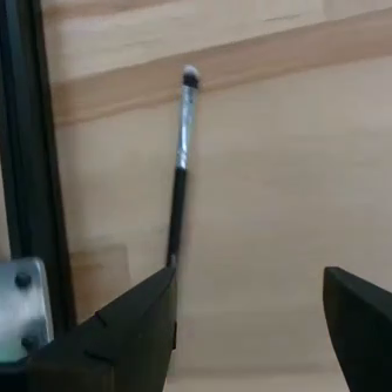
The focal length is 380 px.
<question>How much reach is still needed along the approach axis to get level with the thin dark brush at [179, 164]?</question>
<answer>10cm.</answer>
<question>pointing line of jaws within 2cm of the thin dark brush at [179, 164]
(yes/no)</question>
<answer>No.</answer>
